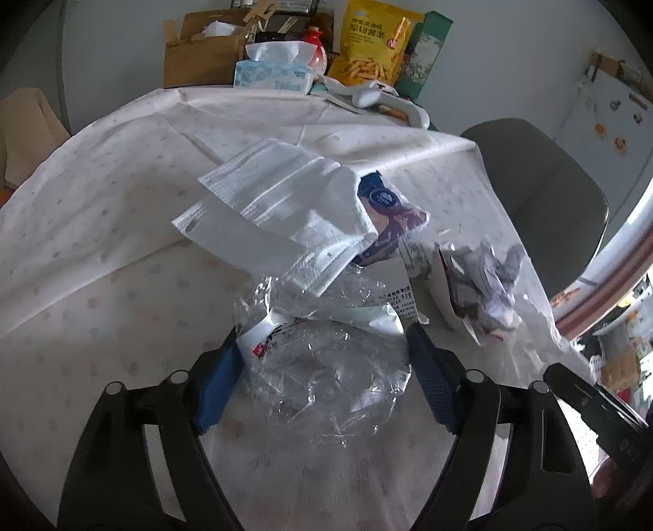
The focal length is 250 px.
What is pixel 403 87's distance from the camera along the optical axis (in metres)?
0.655

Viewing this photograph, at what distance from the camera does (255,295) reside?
0.329 ft

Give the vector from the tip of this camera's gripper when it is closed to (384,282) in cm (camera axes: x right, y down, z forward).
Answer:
(3.0, -2.4, -0.4)

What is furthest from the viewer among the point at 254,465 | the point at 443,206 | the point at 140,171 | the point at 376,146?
the point at 376,146

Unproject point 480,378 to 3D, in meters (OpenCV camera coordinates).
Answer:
(0.053, 0.040, 0.067)

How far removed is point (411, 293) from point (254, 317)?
0.075m

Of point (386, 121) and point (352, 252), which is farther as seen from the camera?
point (386, 121)

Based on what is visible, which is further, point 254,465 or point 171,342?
point 171,342

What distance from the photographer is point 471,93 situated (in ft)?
2.194

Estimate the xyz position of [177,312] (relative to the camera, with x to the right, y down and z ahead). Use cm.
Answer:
(-8.2, 2.8, 11.9)

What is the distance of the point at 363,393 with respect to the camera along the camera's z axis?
0.314ft

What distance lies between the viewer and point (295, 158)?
144 mm

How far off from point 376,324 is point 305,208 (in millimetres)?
65

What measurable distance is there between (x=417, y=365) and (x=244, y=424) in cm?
8.3

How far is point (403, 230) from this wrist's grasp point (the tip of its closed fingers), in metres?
0.071

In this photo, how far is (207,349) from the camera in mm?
112

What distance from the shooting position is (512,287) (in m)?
0.119

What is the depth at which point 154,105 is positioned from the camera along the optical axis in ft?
0.851

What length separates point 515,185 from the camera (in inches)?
19.21

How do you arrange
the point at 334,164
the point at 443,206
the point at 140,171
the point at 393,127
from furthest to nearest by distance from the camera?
the point at 393,127
the point at 443,206
the point at 140,171
the point at 334,164

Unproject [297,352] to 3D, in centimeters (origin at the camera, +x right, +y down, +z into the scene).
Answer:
(-1.2, 3.7, 9.7)

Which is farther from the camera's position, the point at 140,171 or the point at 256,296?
the point at 140,171

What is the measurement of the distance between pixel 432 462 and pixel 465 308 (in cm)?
8.9

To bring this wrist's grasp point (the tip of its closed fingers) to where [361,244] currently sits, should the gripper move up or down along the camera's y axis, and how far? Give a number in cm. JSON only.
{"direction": "up", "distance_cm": 4.3}

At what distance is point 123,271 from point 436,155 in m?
0.398

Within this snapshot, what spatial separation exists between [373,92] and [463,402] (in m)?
0.489

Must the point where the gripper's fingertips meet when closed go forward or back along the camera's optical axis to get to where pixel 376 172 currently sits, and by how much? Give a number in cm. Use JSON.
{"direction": "forward", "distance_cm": 3.7}
